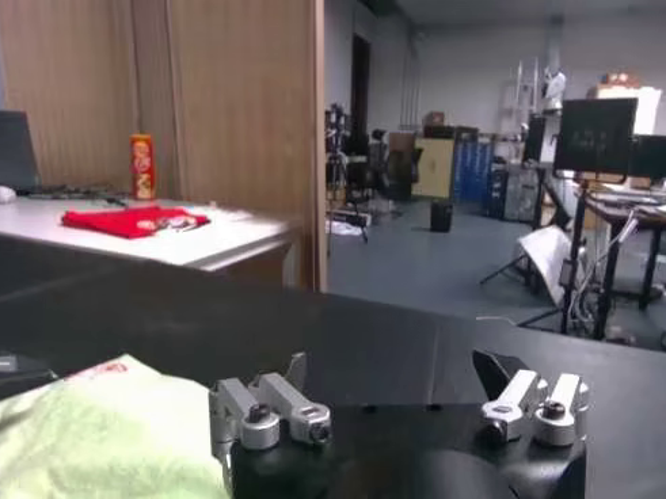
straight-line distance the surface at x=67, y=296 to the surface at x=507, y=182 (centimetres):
627.8
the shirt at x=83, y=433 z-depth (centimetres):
29.2
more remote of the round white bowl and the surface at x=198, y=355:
not in this picture
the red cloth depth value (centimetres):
105.0
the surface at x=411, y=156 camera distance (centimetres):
749.5
